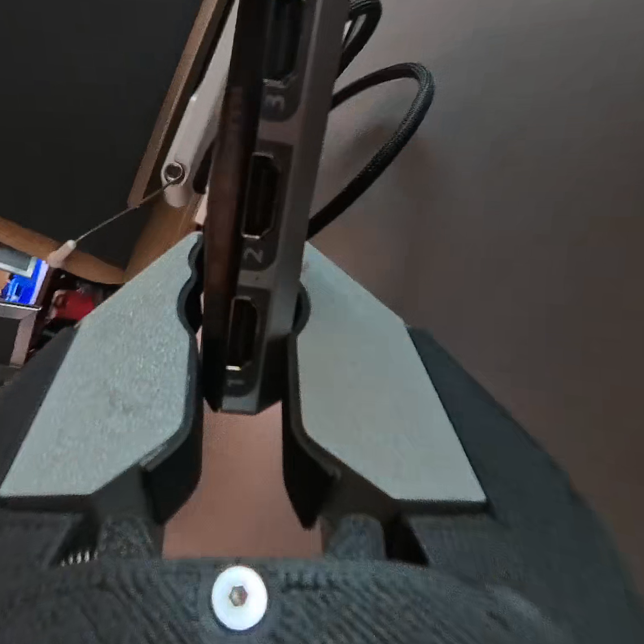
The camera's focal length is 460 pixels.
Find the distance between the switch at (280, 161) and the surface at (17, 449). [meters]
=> approximately 0.063m
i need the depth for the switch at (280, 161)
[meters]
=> approximately 0.078m
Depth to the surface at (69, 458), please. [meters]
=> approximately 0.065m
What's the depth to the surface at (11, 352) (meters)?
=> approximately 0.646m
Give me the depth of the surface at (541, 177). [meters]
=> approximately 0.182m
